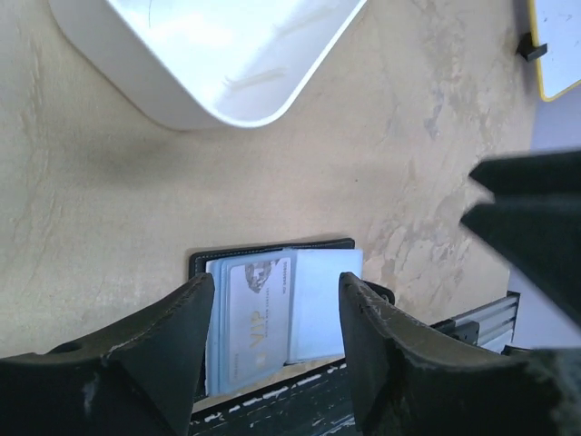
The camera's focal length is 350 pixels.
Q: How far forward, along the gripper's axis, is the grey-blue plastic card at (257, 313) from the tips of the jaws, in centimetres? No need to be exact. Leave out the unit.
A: 4
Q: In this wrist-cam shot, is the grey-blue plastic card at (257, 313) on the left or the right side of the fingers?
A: left
